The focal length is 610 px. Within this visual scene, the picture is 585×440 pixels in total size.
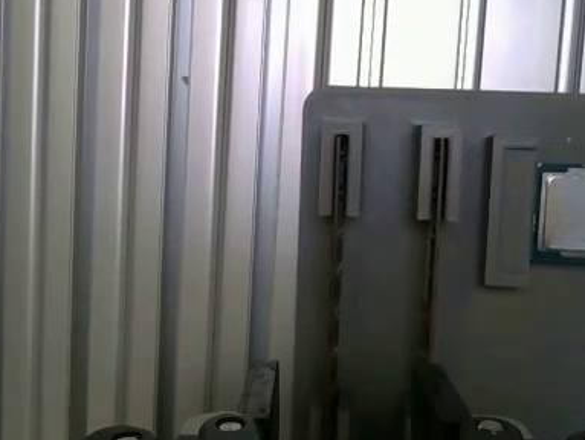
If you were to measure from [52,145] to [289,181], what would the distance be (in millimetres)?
103

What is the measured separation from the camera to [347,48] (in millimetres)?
240

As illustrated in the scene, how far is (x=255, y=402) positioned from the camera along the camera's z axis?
13.0cm

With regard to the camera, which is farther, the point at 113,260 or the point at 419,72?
the point at 113,260

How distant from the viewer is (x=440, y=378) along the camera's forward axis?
144mm

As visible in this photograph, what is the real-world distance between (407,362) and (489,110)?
10.5 cm

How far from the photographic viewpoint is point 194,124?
25.0 centimetres

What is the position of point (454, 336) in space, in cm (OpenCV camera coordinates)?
(6.5, 4.6, 24.1)

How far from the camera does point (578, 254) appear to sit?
0.733 ft

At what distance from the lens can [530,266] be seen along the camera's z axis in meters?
0.235

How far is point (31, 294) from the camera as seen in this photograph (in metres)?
0.267

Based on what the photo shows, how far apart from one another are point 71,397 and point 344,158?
160 mm

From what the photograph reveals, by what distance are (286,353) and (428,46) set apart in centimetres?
13.8

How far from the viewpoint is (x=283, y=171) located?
248mm

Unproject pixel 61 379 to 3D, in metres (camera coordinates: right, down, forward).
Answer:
(-0.101, 0.070, 0.269)

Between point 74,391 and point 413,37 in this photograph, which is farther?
point 74,391

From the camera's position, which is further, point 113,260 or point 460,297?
point 113,260

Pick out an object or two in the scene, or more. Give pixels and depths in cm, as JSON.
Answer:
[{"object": "grey holder", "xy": [546, 355], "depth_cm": 23.9}]
